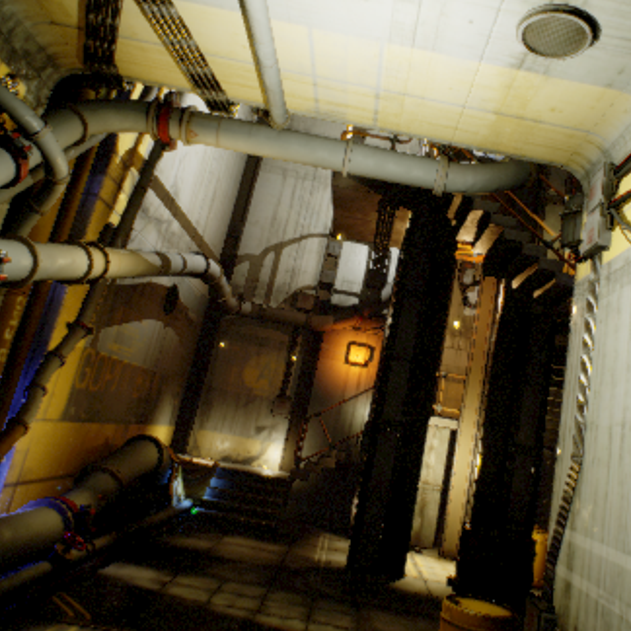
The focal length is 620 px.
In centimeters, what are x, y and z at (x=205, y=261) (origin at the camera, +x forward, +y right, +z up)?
(1528, -252, 134)

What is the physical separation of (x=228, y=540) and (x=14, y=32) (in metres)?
10.7

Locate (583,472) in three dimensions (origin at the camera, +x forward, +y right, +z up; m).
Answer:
(7.27, 3.23, -1.86)

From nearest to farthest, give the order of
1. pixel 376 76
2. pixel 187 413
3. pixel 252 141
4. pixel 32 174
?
pixel 376 76
pixel 32 174
pixel 252 141
pixel 187 413

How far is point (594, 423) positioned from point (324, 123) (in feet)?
57.5

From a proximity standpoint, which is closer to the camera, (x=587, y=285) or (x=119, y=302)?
(x=587, y=285)

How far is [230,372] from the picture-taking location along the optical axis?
20878mm

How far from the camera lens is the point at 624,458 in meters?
6.22

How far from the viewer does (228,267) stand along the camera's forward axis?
70.4ft

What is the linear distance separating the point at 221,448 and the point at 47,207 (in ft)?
41.3

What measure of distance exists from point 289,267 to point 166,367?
5.45 m

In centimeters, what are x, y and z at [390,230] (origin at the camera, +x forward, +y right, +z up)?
(1670, 210, 235)

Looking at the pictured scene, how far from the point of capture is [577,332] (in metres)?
8.27

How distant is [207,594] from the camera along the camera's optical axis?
10.1m

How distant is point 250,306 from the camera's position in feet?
66.5

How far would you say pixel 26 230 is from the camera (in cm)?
934

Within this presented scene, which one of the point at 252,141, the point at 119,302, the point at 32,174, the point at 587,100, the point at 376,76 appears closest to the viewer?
the point at 587,100

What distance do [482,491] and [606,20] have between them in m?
10.5

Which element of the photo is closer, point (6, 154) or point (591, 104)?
point (591, 104)

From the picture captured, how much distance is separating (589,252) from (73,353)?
9.37 m

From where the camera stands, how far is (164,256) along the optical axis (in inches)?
496

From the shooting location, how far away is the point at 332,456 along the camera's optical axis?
1829 cm

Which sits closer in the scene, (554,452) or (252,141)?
(252,141)
